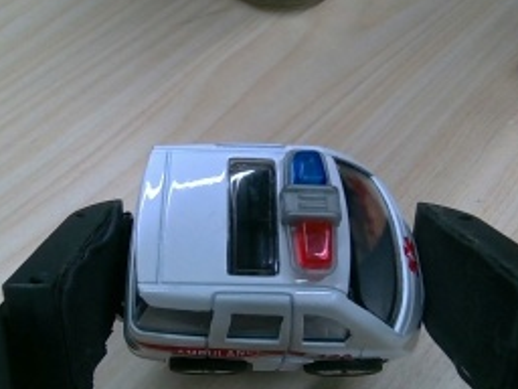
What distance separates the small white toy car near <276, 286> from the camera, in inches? approx. 2.8 in
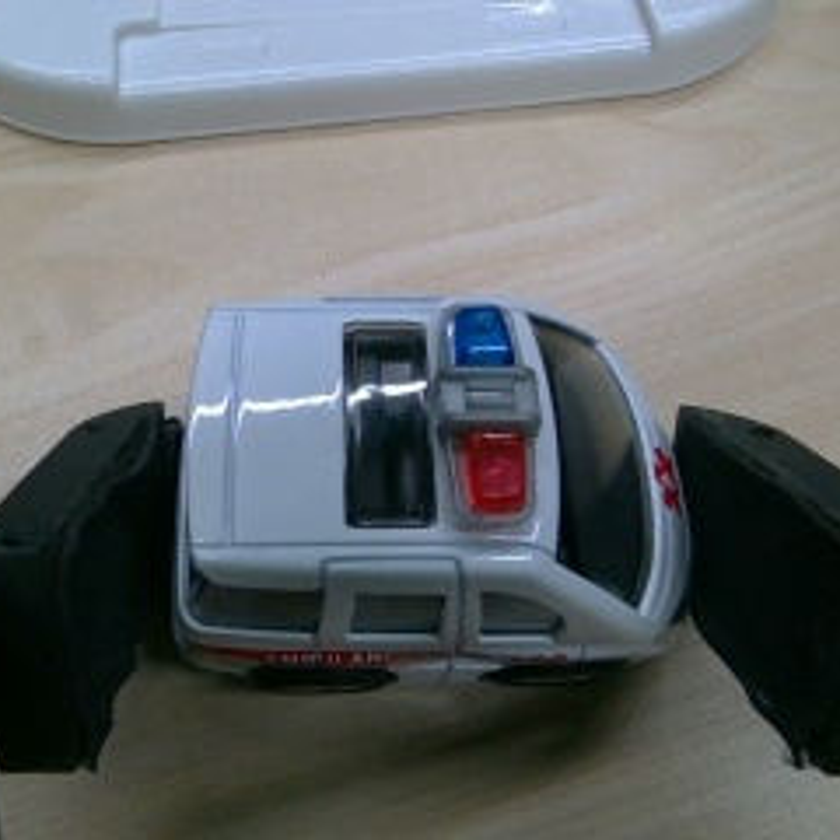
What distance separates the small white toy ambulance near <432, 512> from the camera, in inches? approx. 2.9 in
